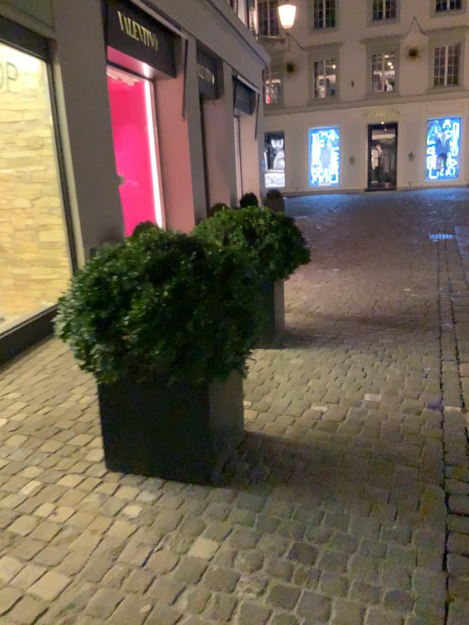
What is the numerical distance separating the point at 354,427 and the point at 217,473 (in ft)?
2.56

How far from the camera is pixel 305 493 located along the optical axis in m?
2.09

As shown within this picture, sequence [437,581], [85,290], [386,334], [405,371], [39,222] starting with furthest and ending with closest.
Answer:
[39,222], [386,334], [405,371], [85,290], [437,581]

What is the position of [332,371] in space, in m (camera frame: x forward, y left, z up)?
(3.29, -0.62, -0.41)

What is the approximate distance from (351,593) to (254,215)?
2.58 meters

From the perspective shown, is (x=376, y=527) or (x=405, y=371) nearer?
(x=376, y=527)

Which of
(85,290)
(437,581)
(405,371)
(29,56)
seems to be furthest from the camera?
(29,56)

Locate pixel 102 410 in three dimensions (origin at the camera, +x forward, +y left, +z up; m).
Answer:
(2.18, 0.55, -0.44)

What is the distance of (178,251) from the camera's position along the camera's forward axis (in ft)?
6.80

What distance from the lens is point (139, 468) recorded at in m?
2.18

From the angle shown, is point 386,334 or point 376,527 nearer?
point 376,527

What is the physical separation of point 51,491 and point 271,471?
3.00 ft

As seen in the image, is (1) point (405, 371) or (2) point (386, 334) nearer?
(1) point (405, 371)

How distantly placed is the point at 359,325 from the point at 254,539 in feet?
8.50

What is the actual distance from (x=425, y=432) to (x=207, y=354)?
4.11 ft

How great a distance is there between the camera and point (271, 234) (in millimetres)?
3539

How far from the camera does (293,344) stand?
379cm

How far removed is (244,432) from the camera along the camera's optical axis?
255cm

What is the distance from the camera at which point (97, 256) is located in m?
2.16

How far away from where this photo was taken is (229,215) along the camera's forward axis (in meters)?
3.61

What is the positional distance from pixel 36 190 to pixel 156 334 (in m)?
3.34

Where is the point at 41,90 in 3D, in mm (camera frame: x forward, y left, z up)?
(4410, 1620, 1818)

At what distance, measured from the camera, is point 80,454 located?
2.40 m
